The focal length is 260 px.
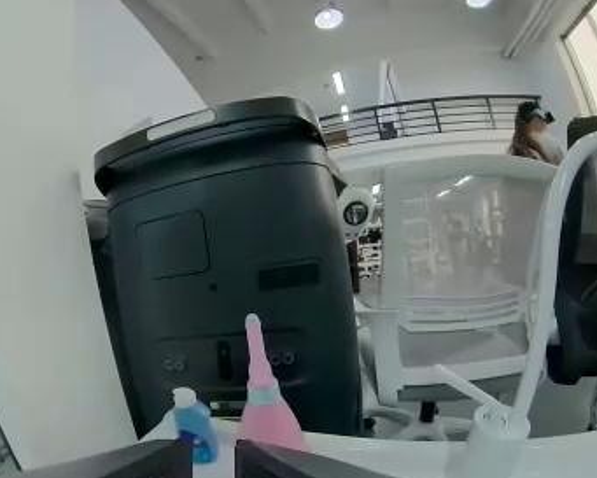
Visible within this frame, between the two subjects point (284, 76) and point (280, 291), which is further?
point (284, 76)

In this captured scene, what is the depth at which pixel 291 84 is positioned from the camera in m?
5.540

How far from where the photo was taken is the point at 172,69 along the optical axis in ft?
8.256

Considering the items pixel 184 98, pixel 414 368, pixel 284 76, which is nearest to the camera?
pixel 414 368

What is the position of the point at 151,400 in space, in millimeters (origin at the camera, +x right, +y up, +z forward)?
(-328, -365, 463)

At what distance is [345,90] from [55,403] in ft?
21.408

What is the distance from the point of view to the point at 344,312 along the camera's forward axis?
0.537 meters

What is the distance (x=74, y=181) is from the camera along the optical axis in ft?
1.425

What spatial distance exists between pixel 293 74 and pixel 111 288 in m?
5.966

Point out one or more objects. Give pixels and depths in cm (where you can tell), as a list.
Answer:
- pink bottle (265, 398): 21.4 cm
- large black bin (217, 268): 48.8 cm
- clear bottle (489, 443)
- white pillar (16, 226): 29.5 cm

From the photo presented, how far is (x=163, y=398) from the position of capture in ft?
1.513

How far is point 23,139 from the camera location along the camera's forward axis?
1.081 feet

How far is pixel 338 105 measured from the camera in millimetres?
5845

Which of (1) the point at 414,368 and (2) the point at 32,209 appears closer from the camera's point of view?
(2) the point at 32,209

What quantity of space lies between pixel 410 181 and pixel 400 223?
88 millimetres

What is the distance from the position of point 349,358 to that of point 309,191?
349 mm

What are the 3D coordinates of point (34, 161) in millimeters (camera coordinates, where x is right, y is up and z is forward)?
(-466, 184, 347)

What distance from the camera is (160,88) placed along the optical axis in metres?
2.245
